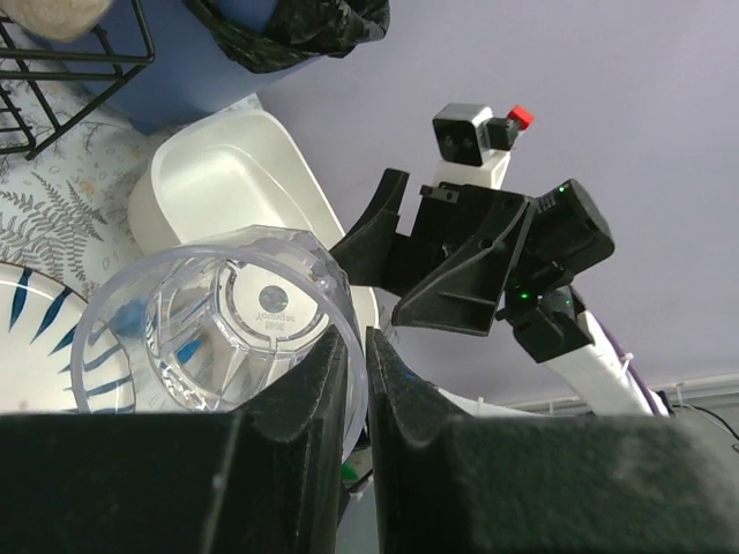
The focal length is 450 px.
The plate located at (42, 311) lies roughly 317 mm from the fingertips.
